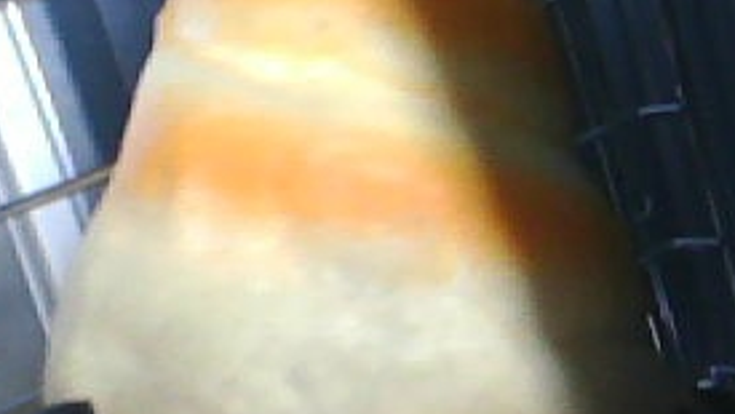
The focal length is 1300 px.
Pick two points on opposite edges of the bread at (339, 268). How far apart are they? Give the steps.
Actual size: about 5.6 cm
Edge pixels: (57, 335), (606, 206)
Apparent size = sqrt((606 - 57)^2 + (335 - 206)^2) = 564 px
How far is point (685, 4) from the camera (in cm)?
27.9
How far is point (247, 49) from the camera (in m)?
0.132
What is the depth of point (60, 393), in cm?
12.4
